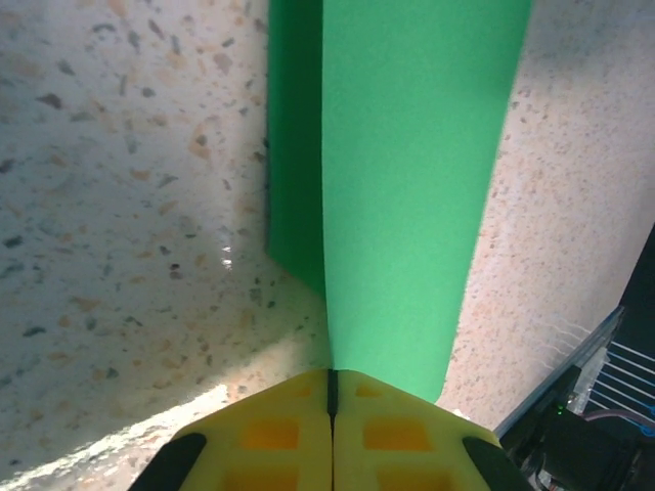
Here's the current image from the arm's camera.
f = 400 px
Distance of the spot at column 345, row 252 relative to the spot at column 539, row 114?
[1] 7 inches
[2] 5 inches
[3] 14 inches
[4] 10 inches
[2] 5 inches
What is the distance between the camera and the spot at column 150, row 431?
[1] 6 inches
[2] 3 inches
[3] 23 inches
[4] 12 inches
[2] 3 inches
Give me the depth of the spot at column 481, row 411.
[1] 10 inches
[2] 5 inches
[1] 10 inches
